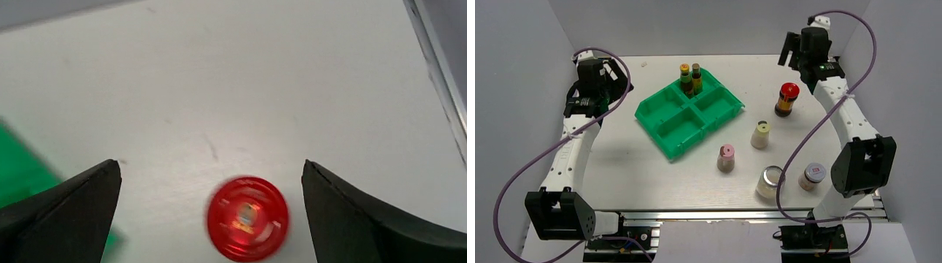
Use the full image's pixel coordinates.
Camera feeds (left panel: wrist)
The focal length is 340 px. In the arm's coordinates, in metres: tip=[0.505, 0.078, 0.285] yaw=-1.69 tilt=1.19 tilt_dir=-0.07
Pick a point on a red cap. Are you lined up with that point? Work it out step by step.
Red cap: at (246, 218)
Where the gripper would land if it went straight down: (235, 198)
Gap right in the picture ≈ 0.009 m
Gap up in the picture ≈ -0.015 m
Picture right, in the arm's axes = (cos(yaw), sin(yaw)) = (cos(-1.69), sin(-1.69)) = (-0.119, -0.993)
Picture up, in the arm's axes = (-sin(yaw), cos(yaw)) = (0.993, -0.119)
Move = gap right × picture right + gap up × picture up = 0.009 × (-0.119, -0.993) + (-0.015) × (0.993, -0.119) = (-0.016, -0.007) m
Target = tip + move = (0.505, 0.078) + (-0.016, -0.007) = (0.489, 0.071) m
Length of the move = √((-0.016)² + (-0.007)²) = 0.017 m
Lined up (within 0.02 m)? 0.017 < 0.02, so yes
